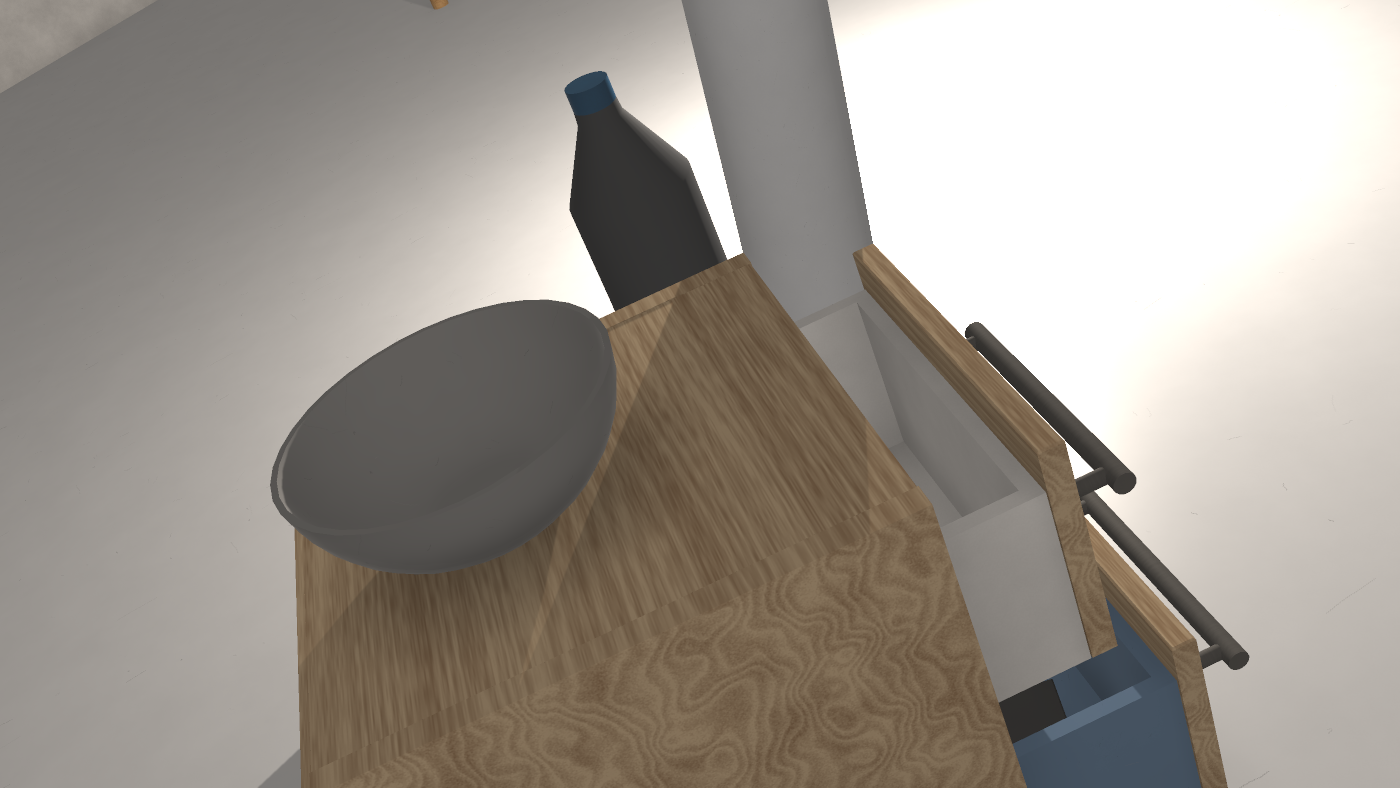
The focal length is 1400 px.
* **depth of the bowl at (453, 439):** 64cm.
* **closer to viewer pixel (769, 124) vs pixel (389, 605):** Pixel (389, 605).
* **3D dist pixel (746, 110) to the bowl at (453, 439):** 24cm.
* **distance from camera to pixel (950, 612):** 54cm.
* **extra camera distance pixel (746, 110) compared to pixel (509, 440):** 10cm.
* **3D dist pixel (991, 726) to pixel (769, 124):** 33cm.
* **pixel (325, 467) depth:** 61cm.
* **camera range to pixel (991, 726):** 58cm.
